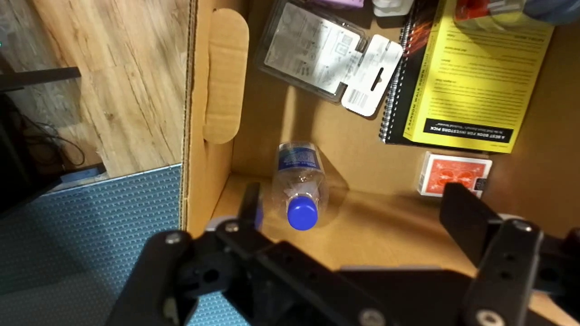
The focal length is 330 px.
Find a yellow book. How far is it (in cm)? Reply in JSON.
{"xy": [480, 91], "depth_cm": 43.0}
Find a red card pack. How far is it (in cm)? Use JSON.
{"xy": [457, 174], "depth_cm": 49.2}
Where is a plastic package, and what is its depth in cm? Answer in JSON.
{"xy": [312, 49], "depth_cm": 42.7}
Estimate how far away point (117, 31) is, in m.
1.251
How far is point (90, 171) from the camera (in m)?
1.403
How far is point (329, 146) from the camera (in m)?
0.493
